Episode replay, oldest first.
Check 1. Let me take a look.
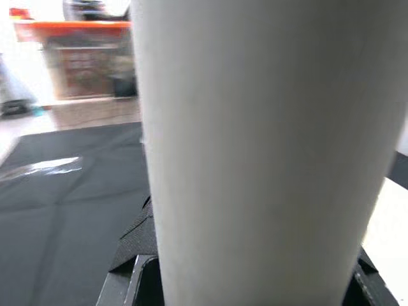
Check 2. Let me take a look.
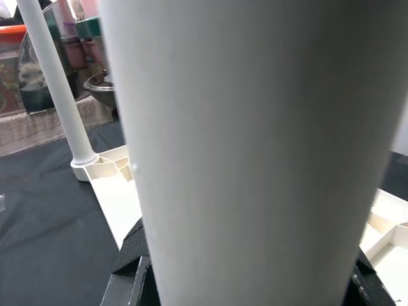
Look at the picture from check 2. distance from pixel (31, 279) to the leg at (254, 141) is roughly 398 millimeters
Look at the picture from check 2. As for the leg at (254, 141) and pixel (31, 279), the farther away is pixel (31, 279).
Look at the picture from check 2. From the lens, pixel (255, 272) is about 57 millimeters away.
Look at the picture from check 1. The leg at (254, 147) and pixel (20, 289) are 340 millimeters apart.
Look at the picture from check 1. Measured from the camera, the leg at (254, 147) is 44 millimeters away.
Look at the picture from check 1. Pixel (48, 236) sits 337 millimeters from the camera.
